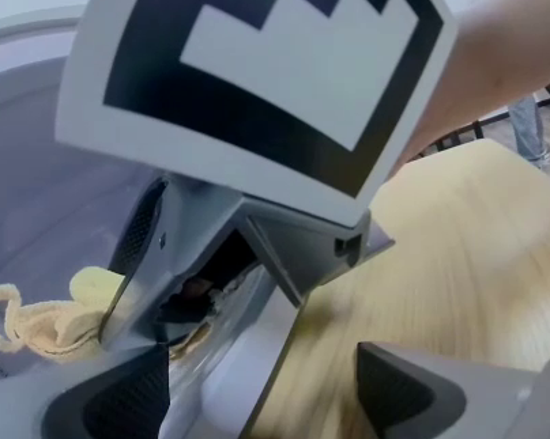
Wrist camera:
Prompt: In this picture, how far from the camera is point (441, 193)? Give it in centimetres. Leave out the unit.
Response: 20

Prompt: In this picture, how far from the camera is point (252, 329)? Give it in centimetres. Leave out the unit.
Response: 11

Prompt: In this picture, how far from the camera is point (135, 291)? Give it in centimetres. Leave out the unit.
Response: 8

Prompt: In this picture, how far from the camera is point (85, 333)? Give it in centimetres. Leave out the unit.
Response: 9

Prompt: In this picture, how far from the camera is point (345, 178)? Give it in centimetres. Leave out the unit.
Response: 5

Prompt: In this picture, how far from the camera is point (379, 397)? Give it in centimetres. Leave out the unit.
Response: 6

